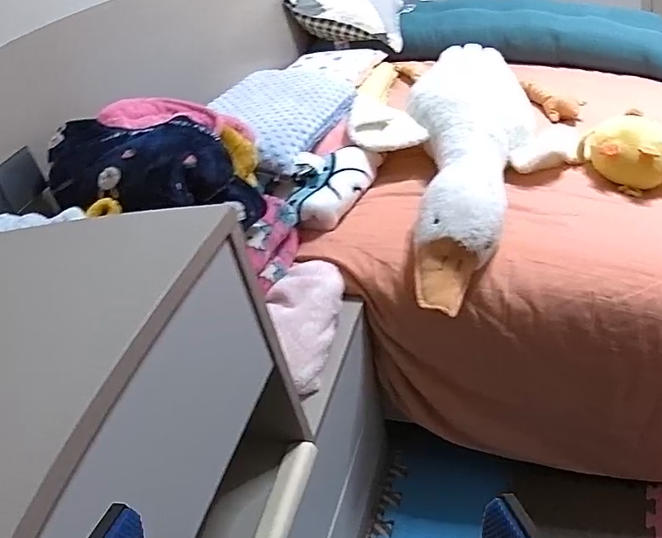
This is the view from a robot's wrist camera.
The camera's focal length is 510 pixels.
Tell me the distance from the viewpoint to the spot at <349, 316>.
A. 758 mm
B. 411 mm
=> A. 758 mm
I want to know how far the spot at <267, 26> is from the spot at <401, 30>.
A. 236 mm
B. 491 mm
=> B. 491 mm
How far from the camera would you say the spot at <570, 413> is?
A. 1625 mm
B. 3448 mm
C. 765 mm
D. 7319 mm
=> C. 765 mm
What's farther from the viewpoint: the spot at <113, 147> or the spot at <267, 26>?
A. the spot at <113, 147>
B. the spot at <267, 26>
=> B. the spot at <267, 26>
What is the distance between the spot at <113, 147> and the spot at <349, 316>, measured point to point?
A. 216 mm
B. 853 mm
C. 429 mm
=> C. 429 mm
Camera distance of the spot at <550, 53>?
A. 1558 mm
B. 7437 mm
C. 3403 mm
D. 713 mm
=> A. 1558 mm
